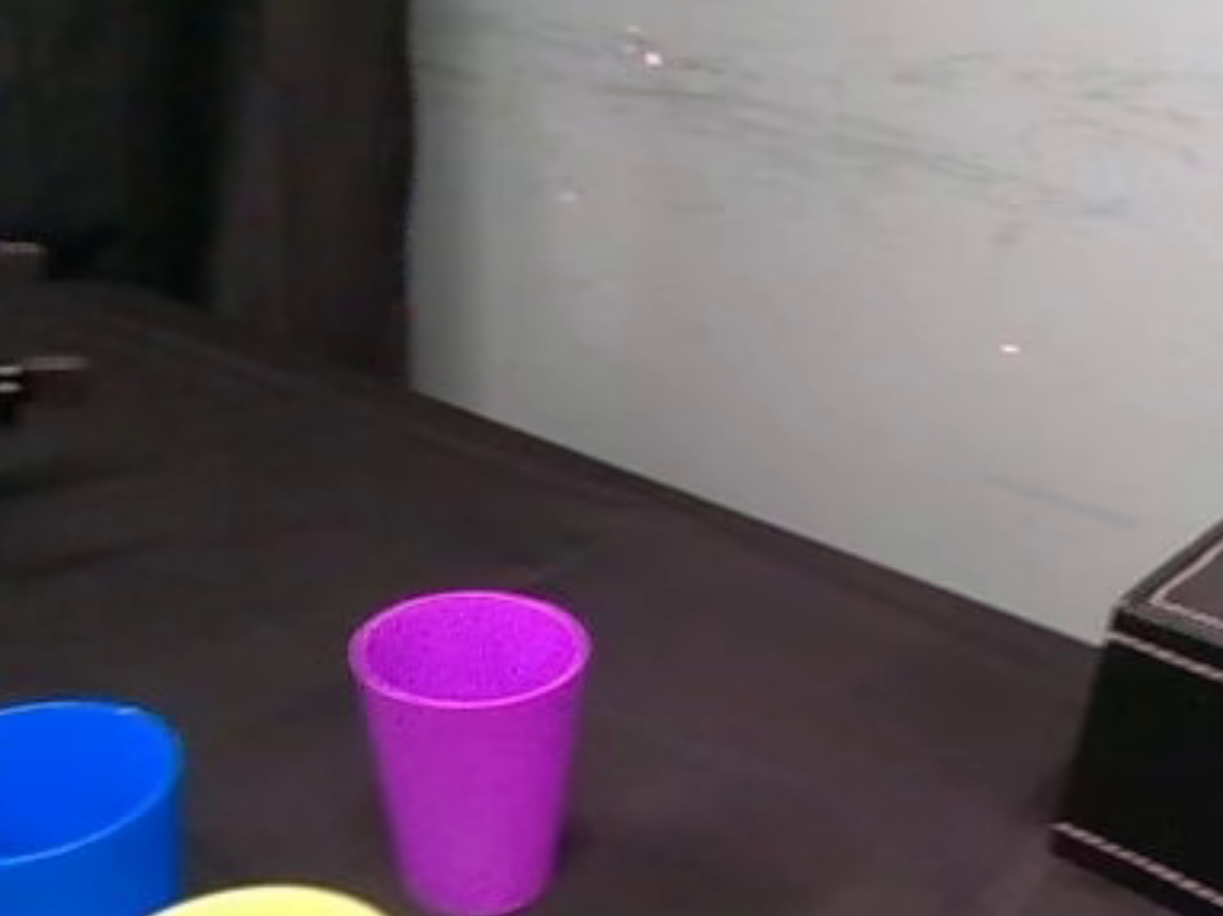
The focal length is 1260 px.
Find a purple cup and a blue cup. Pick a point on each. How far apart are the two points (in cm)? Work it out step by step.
Purple cup: pixel (464, 675), depth ≈ 38.9 cm
Blue cup: pixel (17, 828), depth ≈ 31.5 cm
Difference across the image ≈ 10.3 cm
Depth difference = 38.9 - 31.5 = 7.4 cm
Total distance = √(difference across the image² + depth difference²) = √(10.3² + 7.4²) = 12.7 cm
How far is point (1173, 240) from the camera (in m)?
0.725
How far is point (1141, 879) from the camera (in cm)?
40.5
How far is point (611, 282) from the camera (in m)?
1.004
